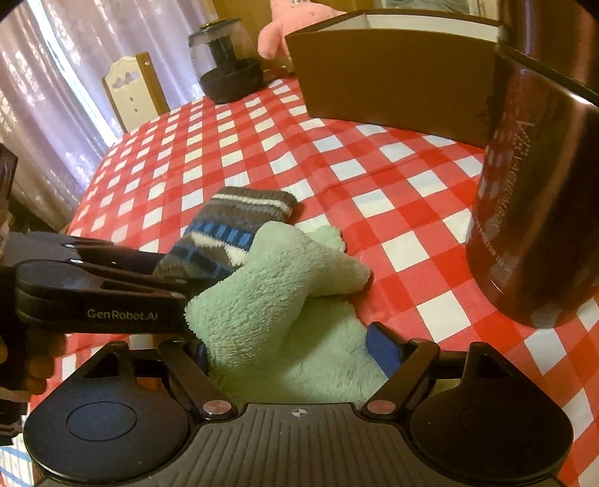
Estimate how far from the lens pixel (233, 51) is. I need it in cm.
39.1 centimetres

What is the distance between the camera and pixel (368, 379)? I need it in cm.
11.8 centimetres

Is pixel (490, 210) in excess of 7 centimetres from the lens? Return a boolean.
true

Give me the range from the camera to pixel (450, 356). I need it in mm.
82 millimetres

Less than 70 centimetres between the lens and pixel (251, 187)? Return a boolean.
true

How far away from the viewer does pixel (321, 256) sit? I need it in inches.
5.2 inches

